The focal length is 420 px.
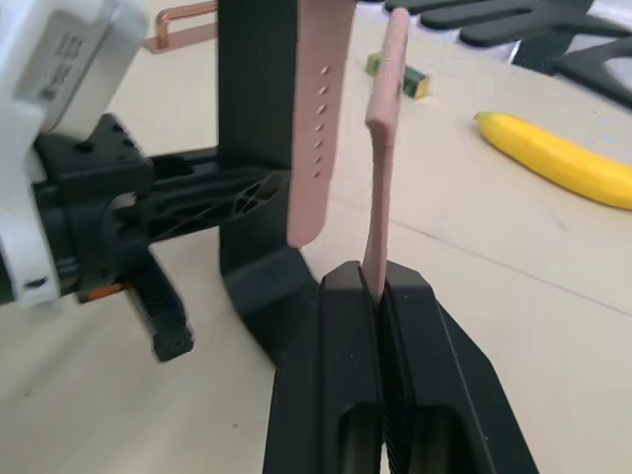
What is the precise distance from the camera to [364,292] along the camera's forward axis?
0.075 metres

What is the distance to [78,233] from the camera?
12.3 cm

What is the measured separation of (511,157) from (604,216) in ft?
0.292

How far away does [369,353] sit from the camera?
0.063 m

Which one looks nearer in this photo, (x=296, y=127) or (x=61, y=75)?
(x=61, y=75)

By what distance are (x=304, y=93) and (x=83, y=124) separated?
0.209ft

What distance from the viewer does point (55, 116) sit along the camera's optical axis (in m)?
0.107

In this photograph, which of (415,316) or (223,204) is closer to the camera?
(415,316)

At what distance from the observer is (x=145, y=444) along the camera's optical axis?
176 mm

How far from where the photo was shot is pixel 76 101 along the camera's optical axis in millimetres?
108

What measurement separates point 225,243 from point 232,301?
0.111 feet

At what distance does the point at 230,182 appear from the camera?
6.51 inches

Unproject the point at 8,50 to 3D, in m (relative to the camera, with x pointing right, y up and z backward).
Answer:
(-0.065, 0.039, -0.088)

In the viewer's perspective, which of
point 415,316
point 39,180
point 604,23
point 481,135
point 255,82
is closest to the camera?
point 415,316

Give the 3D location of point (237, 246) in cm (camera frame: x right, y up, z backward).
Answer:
(-3.8, -0.5, -20.8)

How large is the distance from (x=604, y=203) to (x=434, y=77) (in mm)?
233

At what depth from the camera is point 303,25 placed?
11.7 centimetres

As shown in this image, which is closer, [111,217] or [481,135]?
[111,217]

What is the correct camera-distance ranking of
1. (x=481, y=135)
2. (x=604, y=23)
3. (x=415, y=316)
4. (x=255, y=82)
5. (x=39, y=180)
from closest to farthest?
(x=415, y=316) → (x=604, y=23) → (x=39, y=180) → (x=255, y=82) → (x=481, y=135)

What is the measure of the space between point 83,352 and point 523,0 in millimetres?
216

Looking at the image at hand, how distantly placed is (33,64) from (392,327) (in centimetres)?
9.5

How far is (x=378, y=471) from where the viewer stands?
0.060 meters

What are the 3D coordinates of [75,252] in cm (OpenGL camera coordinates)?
(-7.1, -0.5, -12.6)
